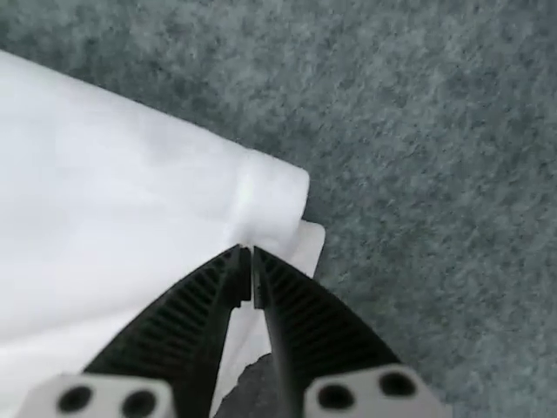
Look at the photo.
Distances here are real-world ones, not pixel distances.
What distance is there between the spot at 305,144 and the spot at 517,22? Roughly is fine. Somewhere around 8 cm.
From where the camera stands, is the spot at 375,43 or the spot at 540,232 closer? The spot at 375,43 is closer.
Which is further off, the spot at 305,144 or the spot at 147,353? The spot at 305,144 sits farther back.
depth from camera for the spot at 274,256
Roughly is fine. It's about 12 cm away.
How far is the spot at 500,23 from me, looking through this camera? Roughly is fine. The camera is 13 cm from the spot at 500,23.
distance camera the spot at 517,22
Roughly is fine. Somewhere near 13 cm.
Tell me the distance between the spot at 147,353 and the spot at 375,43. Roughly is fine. Straight line: 11 cm.
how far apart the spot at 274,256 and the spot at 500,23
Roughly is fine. Just about 11 cm.
